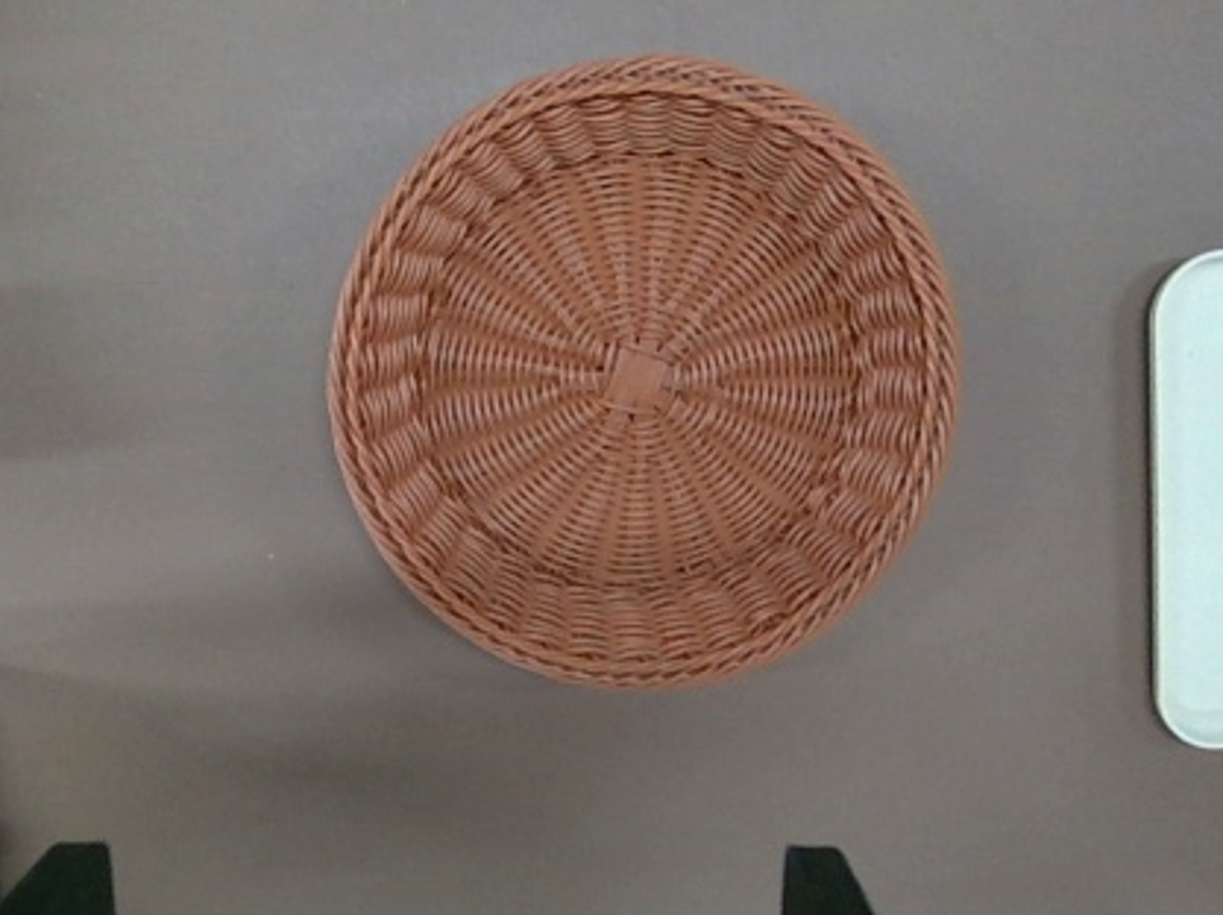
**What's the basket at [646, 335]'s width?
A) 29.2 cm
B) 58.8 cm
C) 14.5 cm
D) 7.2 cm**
A

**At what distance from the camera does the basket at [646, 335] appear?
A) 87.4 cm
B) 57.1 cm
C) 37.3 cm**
B

